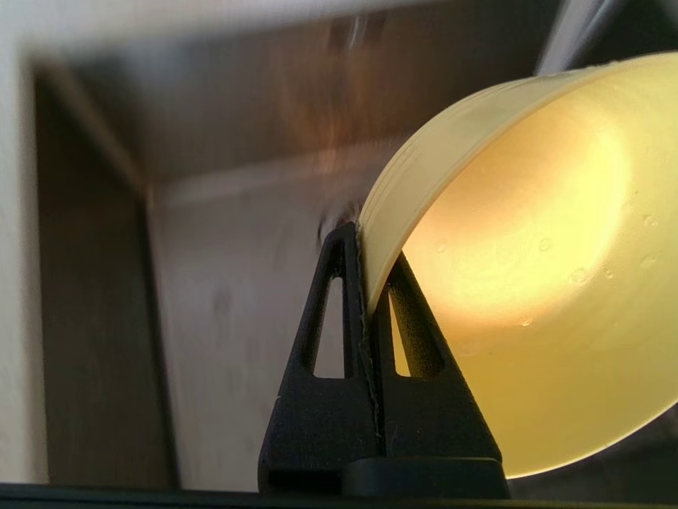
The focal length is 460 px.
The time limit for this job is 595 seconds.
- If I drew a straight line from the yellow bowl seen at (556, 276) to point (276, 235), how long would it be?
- 325 millimeters.
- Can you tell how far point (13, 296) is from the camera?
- 232 millimeters.
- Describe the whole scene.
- A black gripper pinches the rim of a yellow bowl, which is tilted so its inside is visible with a few droplets on it. Behind it is a blurry, metallic, sink-like basin with a pale edge along the left and top.
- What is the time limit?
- The time limit is 595 seconds.
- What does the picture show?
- A black gripper holds a yellow bowl by its rim over a blurry, metallic, sink-like basin.
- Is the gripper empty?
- No, the gripper is holding something between its fingers.
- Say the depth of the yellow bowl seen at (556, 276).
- 187 millimeters.
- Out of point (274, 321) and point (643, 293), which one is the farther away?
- Point (274, 321).
